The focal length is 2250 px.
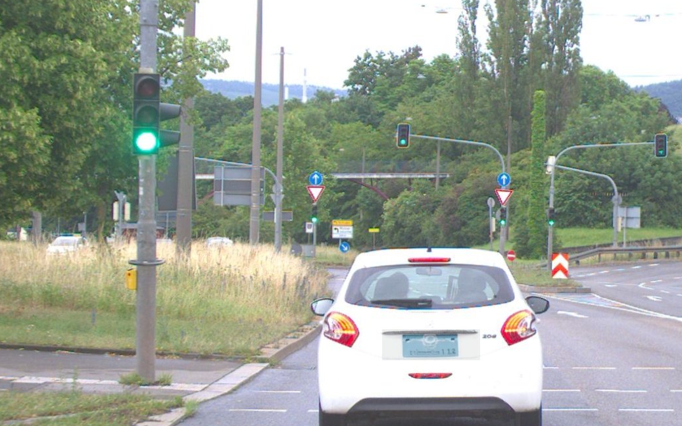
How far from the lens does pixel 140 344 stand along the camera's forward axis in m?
27.1

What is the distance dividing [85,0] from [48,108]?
221 centimetres

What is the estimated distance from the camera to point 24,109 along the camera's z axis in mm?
30541

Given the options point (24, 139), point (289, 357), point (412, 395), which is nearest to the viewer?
point (412, 395)

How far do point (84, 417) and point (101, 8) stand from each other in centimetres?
1548

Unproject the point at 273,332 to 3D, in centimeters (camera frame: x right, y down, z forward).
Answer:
(-91, 160, 3048)

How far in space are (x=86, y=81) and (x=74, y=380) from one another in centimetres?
975

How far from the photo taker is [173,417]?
18.5 m

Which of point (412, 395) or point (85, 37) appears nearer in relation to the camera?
point (412, 395)

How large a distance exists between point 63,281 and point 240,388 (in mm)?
14943

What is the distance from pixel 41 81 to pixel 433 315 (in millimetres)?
16318

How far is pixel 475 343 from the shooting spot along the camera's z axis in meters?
15.8

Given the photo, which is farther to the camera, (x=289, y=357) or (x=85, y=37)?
(x=85, y=37)

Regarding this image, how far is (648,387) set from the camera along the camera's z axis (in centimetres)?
2245

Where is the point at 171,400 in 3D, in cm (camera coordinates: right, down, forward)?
(-145, 159, 1935)

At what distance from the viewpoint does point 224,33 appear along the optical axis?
50940 mm

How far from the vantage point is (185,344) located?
27.1 metres

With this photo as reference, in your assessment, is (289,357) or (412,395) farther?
(289,357)

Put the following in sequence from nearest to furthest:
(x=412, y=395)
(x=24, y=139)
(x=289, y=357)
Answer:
1. (x=412, y=395)
2. (x=289, y=357)
3. (x=24, y=139)

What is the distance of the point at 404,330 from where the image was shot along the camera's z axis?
51.7 feet

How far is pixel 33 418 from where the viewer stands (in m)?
17.1

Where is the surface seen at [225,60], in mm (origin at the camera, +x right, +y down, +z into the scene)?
(-2587, -3396, 50776)

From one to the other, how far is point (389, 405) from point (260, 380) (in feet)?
25.7
